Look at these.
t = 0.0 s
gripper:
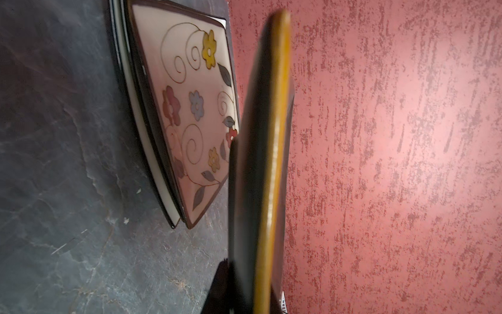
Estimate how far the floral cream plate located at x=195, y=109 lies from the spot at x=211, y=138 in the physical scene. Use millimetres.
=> Around 55 millimetres.
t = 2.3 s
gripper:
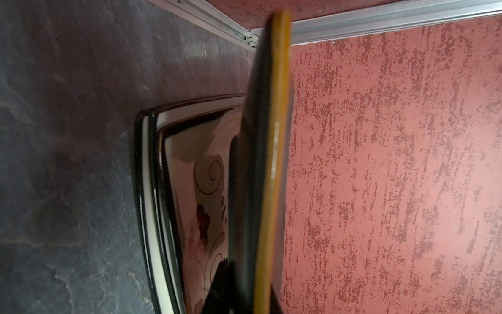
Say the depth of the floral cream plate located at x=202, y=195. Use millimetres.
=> Around 158 millimetres.
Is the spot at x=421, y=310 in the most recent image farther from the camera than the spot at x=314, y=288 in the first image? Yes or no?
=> No.
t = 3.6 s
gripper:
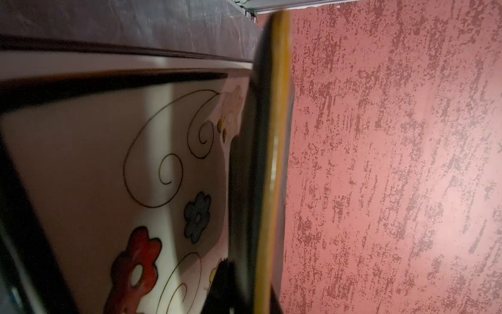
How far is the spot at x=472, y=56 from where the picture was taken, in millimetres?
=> Around 299 millimetres.
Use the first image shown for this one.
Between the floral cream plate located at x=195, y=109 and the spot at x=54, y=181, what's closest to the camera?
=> The spot at x=54, y=181.
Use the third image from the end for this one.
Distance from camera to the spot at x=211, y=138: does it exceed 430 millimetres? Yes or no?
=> No.
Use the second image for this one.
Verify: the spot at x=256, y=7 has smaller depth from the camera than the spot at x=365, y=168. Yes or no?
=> Yes.
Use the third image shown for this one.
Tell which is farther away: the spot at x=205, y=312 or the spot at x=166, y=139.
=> The spot at x=166, y=139.
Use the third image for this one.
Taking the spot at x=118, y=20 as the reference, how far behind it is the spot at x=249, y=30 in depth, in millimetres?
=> Around 186 millimetres.
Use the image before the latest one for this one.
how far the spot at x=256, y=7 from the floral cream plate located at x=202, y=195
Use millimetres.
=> Around 292 millimetres.
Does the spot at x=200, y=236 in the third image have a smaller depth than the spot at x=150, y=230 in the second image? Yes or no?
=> No.
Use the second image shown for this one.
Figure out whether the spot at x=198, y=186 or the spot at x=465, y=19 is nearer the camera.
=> The spot at x=198, y=186.
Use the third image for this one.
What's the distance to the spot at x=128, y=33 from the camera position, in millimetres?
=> Around 116 millimetres.
